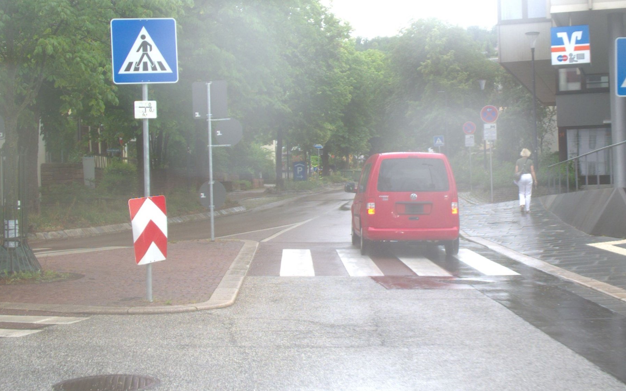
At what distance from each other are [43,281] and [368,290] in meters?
4.47

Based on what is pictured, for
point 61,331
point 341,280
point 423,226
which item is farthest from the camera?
point 423,226

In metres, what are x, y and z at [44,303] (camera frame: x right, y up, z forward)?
(-3.09, -1.23, 13.67)

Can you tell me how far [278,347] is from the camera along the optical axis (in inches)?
413

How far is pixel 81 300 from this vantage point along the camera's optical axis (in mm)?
13502

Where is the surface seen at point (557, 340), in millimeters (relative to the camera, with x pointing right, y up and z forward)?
(2224, -1317, 10799)

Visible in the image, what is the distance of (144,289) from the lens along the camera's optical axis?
50.1 ft

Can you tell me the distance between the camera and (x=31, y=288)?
13.3m

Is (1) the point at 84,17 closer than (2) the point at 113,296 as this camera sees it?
No

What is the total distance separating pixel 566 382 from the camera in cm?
874

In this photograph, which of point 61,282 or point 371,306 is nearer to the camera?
point 371,306

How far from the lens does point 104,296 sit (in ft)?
43.7

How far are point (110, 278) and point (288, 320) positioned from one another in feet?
15.8

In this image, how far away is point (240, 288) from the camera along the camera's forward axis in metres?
15.2

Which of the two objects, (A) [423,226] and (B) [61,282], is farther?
(A) [423,226]

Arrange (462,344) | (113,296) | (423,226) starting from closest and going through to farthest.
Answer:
(462,344) < (113,296) < (423,226)

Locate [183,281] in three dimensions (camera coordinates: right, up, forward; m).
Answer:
(-1.78, -1.17, 16.33)

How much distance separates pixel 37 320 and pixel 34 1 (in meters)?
4.52

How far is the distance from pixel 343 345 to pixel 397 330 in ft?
3.78

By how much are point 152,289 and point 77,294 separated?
1.01 m

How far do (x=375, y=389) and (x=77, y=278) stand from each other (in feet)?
29.0

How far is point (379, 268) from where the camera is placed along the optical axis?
1839 centimetres

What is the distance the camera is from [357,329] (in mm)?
11779
